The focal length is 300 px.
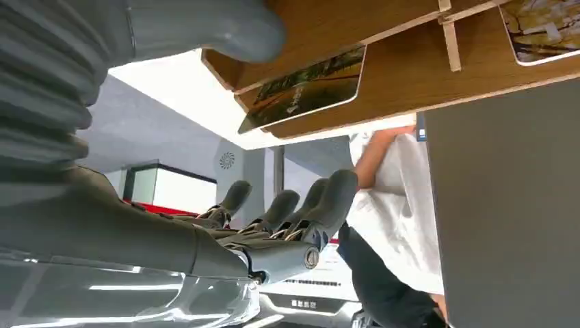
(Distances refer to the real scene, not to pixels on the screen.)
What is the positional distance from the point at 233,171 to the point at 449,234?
4.428ft

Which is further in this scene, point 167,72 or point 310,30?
point 167,72

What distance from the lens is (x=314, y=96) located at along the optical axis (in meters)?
0.114

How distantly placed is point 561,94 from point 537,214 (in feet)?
0.345

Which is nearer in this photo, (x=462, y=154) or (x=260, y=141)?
(x=462, y=154)

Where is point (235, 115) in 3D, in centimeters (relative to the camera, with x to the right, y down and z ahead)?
(-8.6, -7.9, 46.5)

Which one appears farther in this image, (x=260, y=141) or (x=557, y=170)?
(x=260, y=141)

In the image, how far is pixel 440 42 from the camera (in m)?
0.129

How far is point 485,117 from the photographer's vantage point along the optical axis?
240mm

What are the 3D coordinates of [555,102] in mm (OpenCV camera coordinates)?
(204, -49, 226)

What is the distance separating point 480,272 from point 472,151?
0.304ft

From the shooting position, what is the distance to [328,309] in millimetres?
5840

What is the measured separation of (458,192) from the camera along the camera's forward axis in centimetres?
21.9

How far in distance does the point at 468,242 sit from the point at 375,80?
13.6 centimetres

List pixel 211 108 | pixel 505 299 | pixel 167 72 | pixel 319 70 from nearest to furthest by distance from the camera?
pixel 319 70 < pixel 505 299 < pixel 167 72 < pixel 211 108

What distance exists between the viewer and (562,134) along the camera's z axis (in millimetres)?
213

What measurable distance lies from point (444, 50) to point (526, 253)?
0.146 m

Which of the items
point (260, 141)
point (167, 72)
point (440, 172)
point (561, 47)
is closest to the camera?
point (561, 47)

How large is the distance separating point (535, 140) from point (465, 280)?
0.118 meters

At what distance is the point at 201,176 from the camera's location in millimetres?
3697

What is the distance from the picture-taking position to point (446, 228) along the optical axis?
0.209 metres

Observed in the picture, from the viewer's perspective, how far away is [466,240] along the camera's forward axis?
0.660 feet

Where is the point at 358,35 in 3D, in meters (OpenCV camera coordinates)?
(0.028, -0.053, 0.120)
